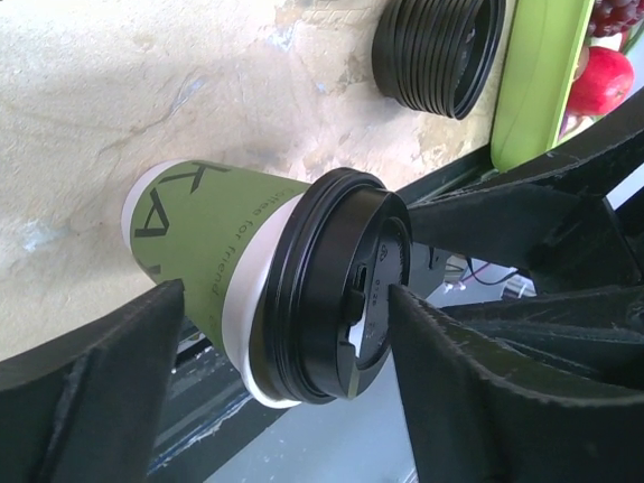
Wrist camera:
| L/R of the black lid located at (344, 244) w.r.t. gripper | right |
